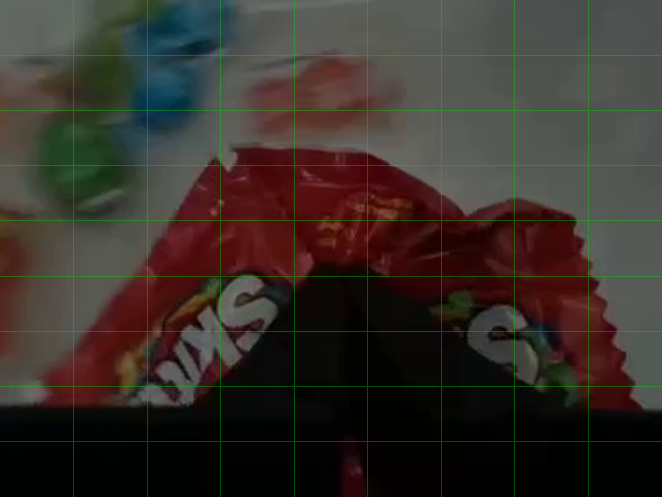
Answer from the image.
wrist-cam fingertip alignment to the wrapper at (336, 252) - 0.1 inches left and 0.3 inches up.
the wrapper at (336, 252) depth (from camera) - 4.3 inches.
